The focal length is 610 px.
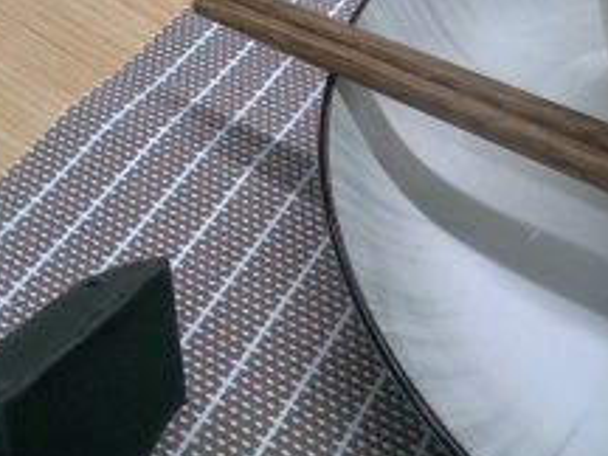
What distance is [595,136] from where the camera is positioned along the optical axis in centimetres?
9.3

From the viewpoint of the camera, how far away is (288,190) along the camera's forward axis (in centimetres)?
14.4

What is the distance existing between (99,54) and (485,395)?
5.45 inches

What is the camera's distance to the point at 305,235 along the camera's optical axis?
13.6 cm

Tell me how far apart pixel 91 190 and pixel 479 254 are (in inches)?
3.56

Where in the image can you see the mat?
[173, 173]

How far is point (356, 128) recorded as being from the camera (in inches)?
4.55

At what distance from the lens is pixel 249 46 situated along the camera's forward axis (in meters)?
0.173

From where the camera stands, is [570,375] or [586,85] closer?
[570,375]

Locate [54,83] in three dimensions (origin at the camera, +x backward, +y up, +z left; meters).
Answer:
(-0.174, 0.038, 0.063)

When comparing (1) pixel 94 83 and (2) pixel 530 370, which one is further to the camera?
(1) pixel 94 83

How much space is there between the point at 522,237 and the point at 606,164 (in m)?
0.030

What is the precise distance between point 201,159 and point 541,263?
8.3 centimetres

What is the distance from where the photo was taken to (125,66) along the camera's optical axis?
0.174 meters

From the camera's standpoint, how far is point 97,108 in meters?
0.165

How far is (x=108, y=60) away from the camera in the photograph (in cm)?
17.7

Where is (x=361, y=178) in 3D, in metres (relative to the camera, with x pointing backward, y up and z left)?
(-0.110, 0.009, -0.011)

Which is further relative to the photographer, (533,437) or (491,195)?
(491,195)
